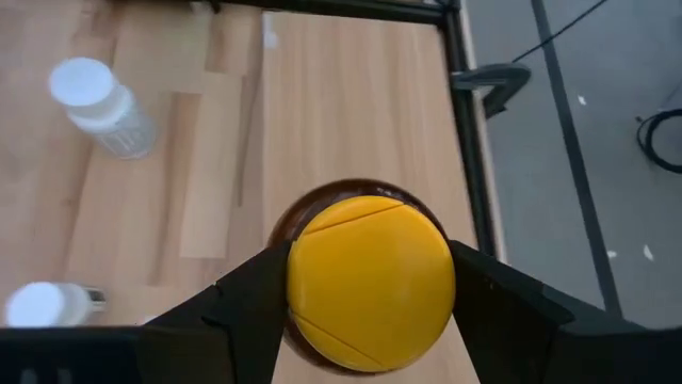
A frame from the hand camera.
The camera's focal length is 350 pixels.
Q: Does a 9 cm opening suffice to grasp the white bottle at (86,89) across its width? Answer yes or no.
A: yes
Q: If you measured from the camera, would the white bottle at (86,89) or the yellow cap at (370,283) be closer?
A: yellow cap
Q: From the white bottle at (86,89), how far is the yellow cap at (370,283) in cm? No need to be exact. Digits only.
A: 28
